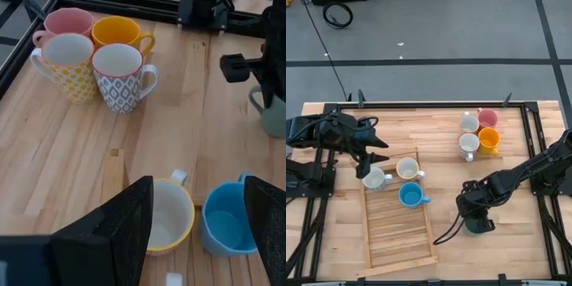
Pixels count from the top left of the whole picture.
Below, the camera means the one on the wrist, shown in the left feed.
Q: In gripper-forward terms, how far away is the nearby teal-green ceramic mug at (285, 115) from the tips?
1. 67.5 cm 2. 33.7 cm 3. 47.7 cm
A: 2.
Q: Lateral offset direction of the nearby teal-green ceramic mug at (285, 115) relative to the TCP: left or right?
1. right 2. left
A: 1.
